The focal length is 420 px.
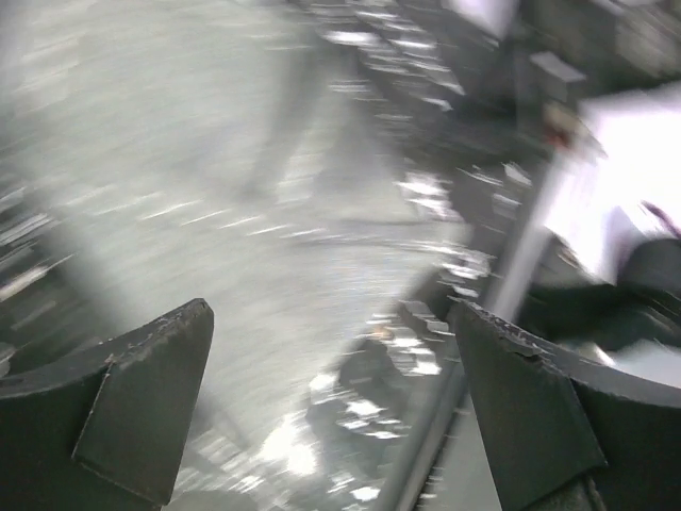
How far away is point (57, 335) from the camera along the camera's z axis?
219mm

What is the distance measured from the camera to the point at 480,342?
0.416 ft

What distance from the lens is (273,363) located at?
274 millimetres

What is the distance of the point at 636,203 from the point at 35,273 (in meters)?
0.69

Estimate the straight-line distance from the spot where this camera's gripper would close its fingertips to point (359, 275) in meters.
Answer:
0.18

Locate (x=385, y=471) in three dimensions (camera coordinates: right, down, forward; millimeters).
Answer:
(32, 154, 300)

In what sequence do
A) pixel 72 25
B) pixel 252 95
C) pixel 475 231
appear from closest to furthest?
pixel 72 25, pixel 252 95, pixel 475 231

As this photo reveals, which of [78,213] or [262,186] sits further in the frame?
[262,186]

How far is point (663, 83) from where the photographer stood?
0.688 ft

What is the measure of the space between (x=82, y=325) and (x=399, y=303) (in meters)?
0.22

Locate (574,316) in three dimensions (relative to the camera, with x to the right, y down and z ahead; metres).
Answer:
(0.207, 0.051, 0.367)

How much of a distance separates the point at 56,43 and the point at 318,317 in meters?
0.24

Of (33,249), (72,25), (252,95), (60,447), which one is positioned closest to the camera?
(60,447)

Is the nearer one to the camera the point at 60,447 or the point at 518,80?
the point at 60,447

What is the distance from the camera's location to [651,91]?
0.705 feet

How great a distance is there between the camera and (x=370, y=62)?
38.1 centimetres

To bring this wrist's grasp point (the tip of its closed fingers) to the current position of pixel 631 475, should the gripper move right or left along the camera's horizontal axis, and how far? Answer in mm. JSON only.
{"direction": "right", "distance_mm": 46}

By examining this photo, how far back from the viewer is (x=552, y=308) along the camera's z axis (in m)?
0.39

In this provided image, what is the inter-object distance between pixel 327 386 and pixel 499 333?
0.20 meters

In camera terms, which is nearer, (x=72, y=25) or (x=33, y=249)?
(x=33, y=249)

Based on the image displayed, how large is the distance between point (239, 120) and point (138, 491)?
0.26 metres

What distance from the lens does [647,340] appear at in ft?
1.01

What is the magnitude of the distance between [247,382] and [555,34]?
0.878 feet

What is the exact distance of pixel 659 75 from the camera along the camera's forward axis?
208 mm

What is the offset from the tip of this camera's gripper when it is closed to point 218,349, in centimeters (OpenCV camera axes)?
(-7.5, 3.7, 11.0)

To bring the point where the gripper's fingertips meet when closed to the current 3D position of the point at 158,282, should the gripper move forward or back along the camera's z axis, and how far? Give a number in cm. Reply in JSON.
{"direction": "forward", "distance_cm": 10.1}

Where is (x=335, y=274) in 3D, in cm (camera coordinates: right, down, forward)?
(-0.5, 1.1, 31.4)
